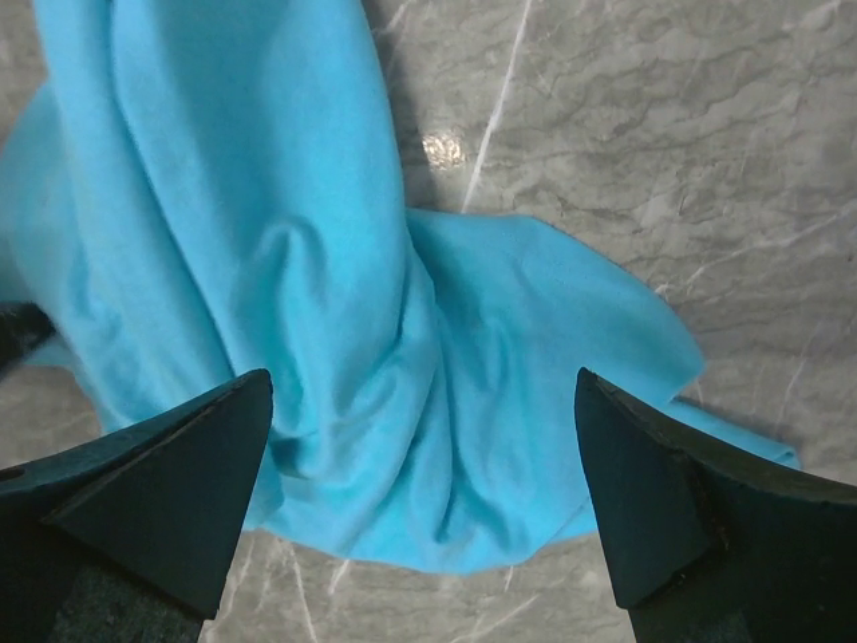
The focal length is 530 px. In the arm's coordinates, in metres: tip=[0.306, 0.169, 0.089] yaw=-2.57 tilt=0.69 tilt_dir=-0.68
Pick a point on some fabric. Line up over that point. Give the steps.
Fabric: at (206, 221)
Going straight down, the gripper lands at: (471, 328)
Offset right in the image: about -0.079 m
Offset up in the image: about 0.044 m
Image right, in the arm's axes = (cos(yaw), sin(yaw)) = (cos(-2.57), sin(-2.57)) = (-0.841, -0.541)
Image up, in the arm's axes = (-sin(yaw), cos(yaw)) = (0.541, -0.841)
Move = offset right * image right + offset up * image up = -0.079 * (-0.841, -0.541) + 0.044 * (0.541, -0.841) = (0.090, 0.006) m
New position = tip + move = (0.306, 0.169) + (0.090, 0.006) = (0.396, 0.175) m
Length of the move = sqrt(0.090^2 + 0.006^2) = 0.090 m
Lined up before the move (within 0.02 m)? 0.090 >= 0.02, so no
